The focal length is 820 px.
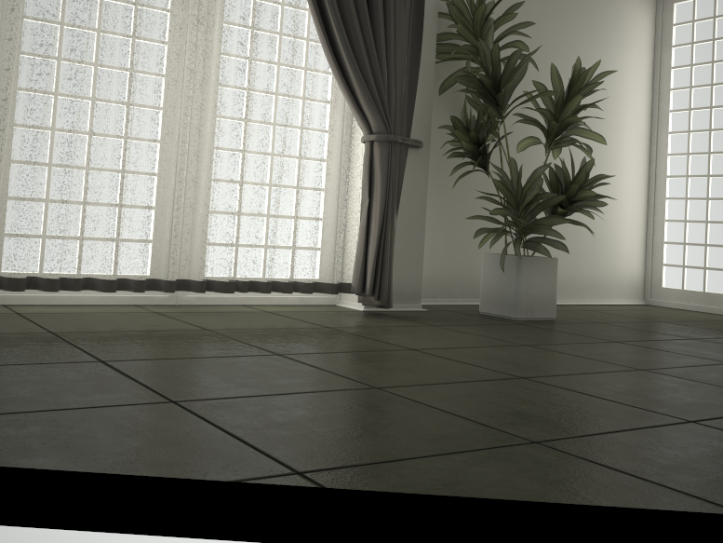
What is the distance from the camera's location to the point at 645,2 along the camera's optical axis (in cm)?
626

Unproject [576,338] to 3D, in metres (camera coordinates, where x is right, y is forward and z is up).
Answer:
(1.01, 3.94, -0.31)

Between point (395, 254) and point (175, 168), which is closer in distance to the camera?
point (175, 168)

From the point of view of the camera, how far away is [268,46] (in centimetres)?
406

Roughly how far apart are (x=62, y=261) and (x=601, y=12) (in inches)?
171

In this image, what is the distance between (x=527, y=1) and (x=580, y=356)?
3132 millimetres

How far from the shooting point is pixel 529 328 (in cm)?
425

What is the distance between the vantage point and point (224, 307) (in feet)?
14.0

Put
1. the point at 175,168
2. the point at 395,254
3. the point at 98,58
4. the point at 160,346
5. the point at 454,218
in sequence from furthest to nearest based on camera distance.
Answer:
the point at 454,218, the point at 395,254, the point at 175,168, the point at 98,58, the point at 160,346

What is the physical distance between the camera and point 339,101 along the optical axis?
172 inches

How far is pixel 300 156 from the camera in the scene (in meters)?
4.19

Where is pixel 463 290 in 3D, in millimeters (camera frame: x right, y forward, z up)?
(668, 5415, -119)

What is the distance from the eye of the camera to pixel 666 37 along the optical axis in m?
6.28

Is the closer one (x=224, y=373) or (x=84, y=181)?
(x=224, y=373)

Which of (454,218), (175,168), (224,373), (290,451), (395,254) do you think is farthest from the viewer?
(454,218)

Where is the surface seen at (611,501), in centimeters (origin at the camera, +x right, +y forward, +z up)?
(44, 152, -41)

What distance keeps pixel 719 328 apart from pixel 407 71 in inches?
94.0

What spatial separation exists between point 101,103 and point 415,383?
2050 millimetres

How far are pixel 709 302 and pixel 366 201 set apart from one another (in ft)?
10.2

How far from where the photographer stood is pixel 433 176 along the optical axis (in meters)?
5.20

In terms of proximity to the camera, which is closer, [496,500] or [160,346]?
[496,500]

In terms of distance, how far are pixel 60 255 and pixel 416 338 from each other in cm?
157

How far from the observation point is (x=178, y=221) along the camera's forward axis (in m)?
3.84
